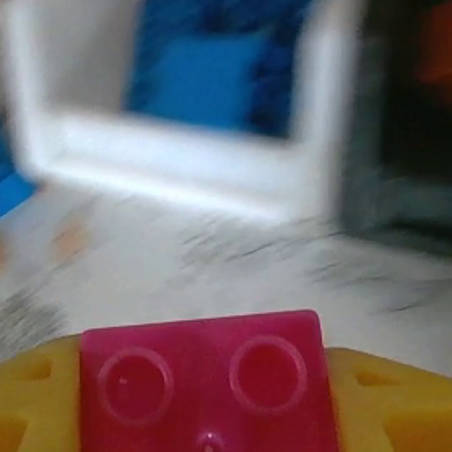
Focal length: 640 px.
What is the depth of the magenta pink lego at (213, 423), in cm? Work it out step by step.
Actual size ~ 2.8 cm
Edge pixels: (82, 430), (334, 418)
Size in pixels = sqrt((334 - 82)**2 + (430 - 418)**2) = 252 px
Distance = focal length * actual size / size in pixels = 640 * 2.8 / 252 = 7.1 cm
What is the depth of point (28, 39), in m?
0.23
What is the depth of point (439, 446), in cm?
6.8
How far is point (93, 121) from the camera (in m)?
0.23
